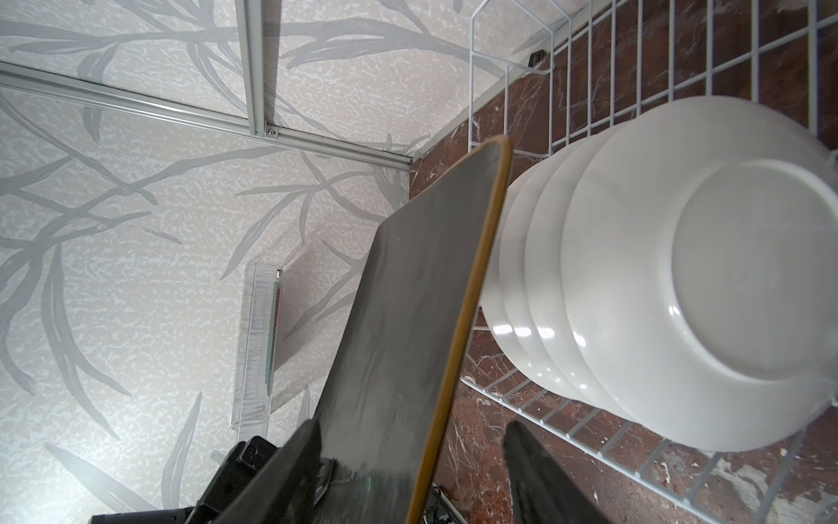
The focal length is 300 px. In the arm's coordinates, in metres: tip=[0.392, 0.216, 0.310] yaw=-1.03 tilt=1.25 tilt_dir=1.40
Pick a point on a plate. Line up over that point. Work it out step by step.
Plate: pixel (699, 235)
Going straight down, the gripper lands at: (670, 389)
Error right in the picture ≈ 0.022 m
Error up in the picture ≈ 0.074 m
Picture right, in the arm's axes = (cos(yaw), sin(yaw)) = (cos(-1.03), sin(-1.03)) = (0.515, -0.857)
Picture up, in the arm's axes = (-sin(yaw), cos(yaw)) = (0.857, 0.515)
Move = error right × picture right + error up × picture up = 0.022 × (0.515, -0.857) + 0.074 × (0.857, 0.515) = (0.075, 0.019) m
New position = tip + move = (0.392, 0.216) + (0.075, 0.019) = (0.467, 0.235) m
Length of the move = √(0.075² + 0.019²) = 0.077 m
Lined up before moving (within 0.02 m)? 0.077 ≥ 0.02, so no
